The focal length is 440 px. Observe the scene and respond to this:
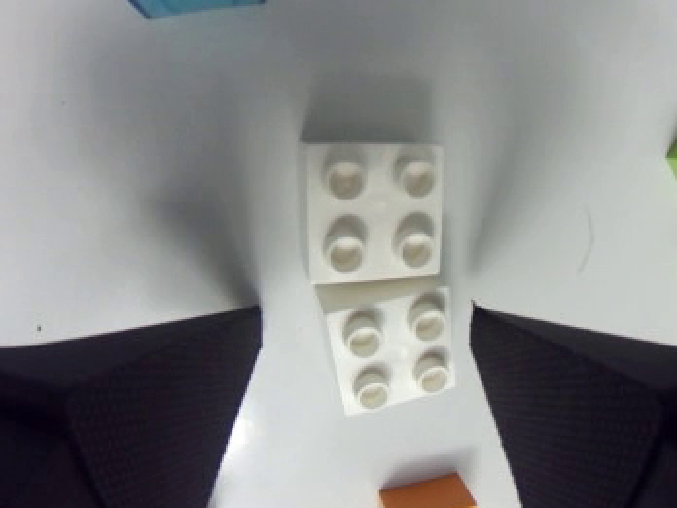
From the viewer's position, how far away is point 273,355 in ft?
0.407

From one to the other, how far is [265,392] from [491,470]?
0.322ft

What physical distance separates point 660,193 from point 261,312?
0.148m

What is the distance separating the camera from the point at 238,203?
0.362 ft

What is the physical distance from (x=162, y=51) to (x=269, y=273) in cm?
6.4

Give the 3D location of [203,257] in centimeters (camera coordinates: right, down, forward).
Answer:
(-3.5, 0.2, 11.3)

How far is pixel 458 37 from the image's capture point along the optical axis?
0.107m

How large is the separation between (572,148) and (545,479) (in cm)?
9.9

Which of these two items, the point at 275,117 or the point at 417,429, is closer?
the point at 275,117

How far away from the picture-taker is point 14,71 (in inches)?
3.50

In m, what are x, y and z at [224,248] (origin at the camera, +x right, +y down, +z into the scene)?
(-0.030, -0.001, 0.113)

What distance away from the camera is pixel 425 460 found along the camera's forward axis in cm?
14.7

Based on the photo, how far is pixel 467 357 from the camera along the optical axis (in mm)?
136

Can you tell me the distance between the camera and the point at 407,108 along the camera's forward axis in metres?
0.111

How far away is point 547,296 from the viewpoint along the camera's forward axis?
0.446 ft

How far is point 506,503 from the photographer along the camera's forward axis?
166mm

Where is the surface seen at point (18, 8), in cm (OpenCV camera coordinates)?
(-9.0, -6.3, 8.4)

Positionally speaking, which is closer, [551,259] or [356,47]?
[356,47]

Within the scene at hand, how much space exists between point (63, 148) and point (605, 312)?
0.608 ft

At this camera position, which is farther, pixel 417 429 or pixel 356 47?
pixel 417 429

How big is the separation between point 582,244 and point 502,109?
2.18 inches
